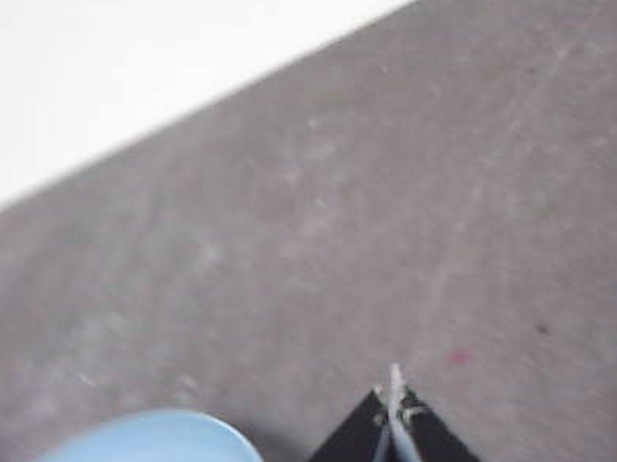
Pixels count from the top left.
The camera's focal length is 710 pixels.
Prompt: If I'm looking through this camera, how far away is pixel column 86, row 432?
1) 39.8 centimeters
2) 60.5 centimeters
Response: 1

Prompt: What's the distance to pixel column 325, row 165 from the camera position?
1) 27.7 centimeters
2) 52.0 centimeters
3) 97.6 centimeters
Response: 2

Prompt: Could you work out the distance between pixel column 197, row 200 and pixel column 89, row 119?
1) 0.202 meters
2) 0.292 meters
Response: 2

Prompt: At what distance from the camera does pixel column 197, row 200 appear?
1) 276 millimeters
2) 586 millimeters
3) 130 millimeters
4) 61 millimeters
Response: 2

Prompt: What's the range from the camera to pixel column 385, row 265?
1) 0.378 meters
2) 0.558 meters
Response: 1

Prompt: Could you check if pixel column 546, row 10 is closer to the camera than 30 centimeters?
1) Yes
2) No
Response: 2

